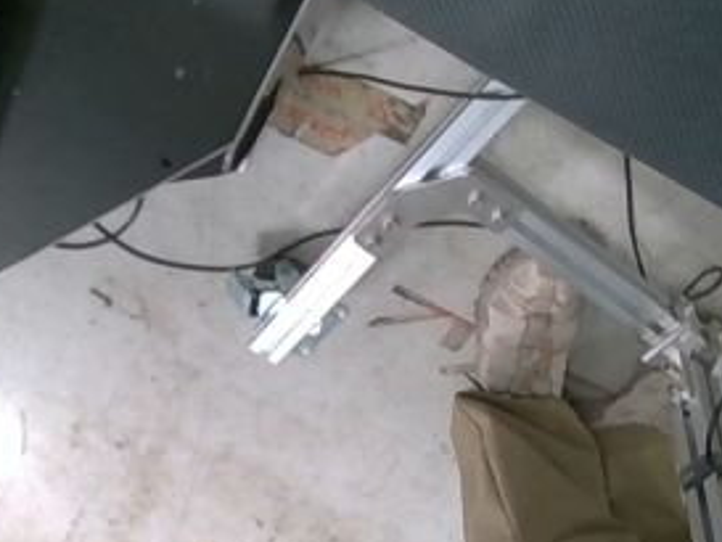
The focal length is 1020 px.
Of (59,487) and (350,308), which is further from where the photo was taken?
(59,487)

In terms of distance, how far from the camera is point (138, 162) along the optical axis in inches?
36.93

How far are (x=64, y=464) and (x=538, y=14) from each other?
1.523 meters

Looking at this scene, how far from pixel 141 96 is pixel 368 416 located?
0.691m

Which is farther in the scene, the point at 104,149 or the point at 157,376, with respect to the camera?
the point at 157,376

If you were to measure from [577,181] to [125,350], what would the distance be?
0.674 m

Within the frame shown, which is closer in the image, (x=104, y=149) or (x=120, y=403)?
(x=104, y=149)

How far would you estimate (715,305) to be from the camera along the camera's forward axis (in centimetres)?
129.1

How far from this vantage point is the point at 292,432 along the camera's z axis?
1.493 meters

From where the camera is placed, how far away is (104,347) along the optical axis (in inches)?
57.31

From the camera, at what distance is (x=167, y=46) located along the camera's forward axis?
89.1 centimetres

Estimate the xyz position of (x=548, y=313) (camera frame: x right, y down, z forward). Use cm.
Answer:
(22.8, 5.4, 125.8)

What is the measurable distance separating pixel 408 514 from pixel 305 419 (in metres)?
0.233

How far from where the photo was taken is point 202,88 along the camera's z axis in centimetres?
90.8

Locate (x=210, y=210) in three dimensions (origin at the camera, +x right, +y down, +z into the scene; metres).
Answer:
(-0.196, -0.076, 1.322)

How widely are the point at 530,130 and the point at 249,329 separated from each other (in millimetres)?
473

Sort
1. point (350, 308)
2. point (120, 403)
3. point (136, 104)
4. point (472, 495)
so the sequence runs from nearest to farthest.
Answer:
1. point (136, 104)
2. point (472, 495)
3. point (350, 308)
4. point (120, 403)

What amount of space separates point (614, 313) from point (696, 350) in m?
0.102

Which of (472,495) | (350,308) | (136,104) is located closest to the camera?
(136,104)

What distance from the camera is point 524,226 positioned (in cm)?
116.1

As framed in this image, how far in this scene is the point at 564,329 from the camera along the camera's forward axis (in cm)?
127.1

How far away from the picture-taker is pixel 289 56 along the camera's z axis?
97.7 centimetres

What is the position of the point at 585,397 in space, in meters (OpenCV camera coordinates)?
(0.296, 0.170, 1.351)
